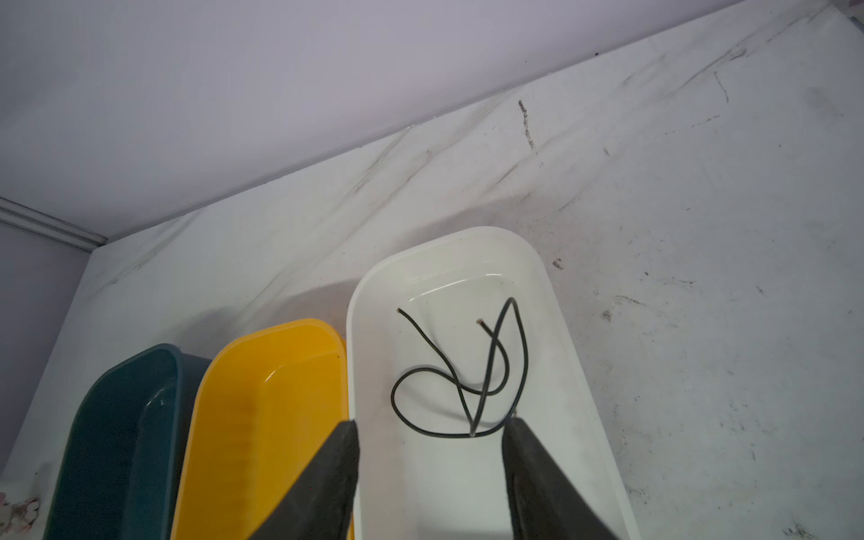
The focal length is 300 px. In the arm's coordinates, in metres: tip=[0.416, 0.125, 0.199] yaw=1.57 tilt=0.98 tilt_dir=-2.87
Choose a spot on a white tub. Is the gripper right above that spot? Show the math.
White tub: at (356, 299)
Where the gripper would land: (506, 424)
Offset right in the picture ~ -0.106 m
Offset up in the picture ~ 0.091 m
Picture right, in the arm's axes = (cos(yaw), sin(yaw)) = (cos(1.57), sin(1.57)) = (0.001, 1.000)
Picture up, in the arm's axes = (-sin(yaw), cos(yaw)) = (-1.000, 0.001)
Move = offset right * picture right + offset up * picture up = -0.106 * (0.001, 1.000) + 0.091 * (-1.000, 0.001) = (-0.091, -0.106) m
New position = tip + move = (0.416, 0.125) + (-0.091, -0.106) = (0.325, 0.019) m
Length of the move = sqrt((-0.091)**2 + (-0.106)**2) = 0.140 m
Lined up (within 0.02 m)? 0.140 >= 0.02, so no
